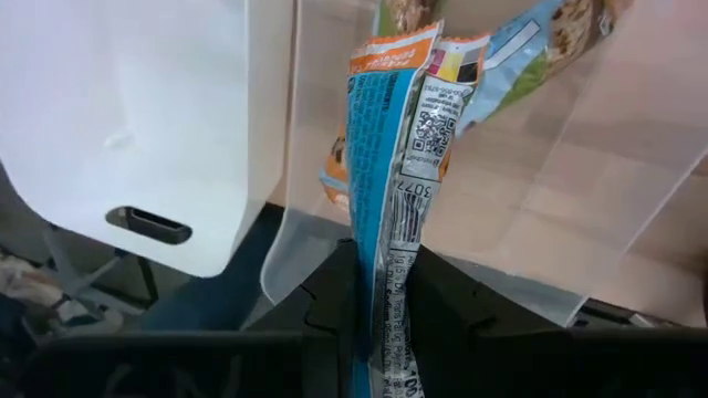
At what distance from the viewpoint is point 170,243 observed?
215 millimetres

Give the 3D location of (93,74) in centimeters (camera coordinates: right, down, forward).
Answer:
(-16.7, -7.9, 23.1)

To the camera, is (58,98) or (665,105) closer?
(665,105)

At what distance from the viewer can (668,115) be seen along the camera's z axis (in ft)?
0.547

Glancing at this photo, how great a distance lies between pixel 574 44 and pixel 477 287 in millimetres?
120

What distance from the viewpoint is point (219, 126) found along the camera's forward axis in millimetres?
241

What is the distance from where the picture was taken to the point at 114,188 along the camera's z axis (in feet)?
0.801

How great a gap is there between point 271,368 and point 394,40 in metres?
0.087

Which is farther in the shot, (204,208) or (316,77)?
(204,208)

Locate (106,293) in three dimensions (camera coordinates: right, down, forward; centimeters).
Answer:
(-134.9, 53.0, 196.6)

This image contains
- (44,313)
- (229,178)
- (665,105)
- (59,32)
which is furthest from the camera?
(44,313)

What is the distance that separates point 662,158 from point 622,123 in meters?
0.028

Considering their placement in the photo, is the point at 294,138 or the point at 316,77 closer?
the point at 316,77

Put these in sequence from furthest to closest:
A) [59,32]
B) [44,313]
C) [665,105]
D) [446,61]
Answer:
[44,313], [59,32], [665,105], [446,61]

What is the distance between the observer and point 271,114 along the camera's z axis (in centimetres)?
21.7

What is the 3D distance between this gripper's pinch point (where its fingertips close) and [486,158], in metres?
0.122

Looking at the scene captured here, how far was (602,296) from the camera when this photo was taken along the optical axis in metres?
0.229

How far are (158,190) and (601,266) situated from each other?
294 millimetres

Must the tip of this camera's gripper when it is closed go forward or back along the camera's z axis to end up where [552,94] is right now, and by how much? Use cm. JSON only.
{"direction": "forward", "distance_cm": 6.7}

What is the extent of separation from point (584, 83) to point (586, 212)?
75 millimetres

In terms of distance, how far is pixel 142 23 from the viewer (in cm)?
21.7

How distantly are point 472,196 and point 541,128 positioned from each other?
0.054m

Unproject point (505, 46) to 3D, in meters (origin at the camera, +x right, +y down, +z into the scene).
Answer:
(0.062, -0.061, 0.145)

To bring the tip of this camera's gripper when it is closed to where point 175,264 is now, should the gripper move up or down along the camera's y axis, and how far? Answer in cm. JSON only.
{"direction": "down", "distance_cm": 2.0}

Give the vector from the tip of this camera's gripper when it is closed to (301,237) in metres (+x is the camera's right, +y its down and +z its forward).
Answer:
(-0.048, 0.011, 0.157)

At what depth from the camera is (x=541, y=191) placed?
0.671 feet

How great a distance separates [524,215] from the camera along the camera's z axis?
8.46 inches
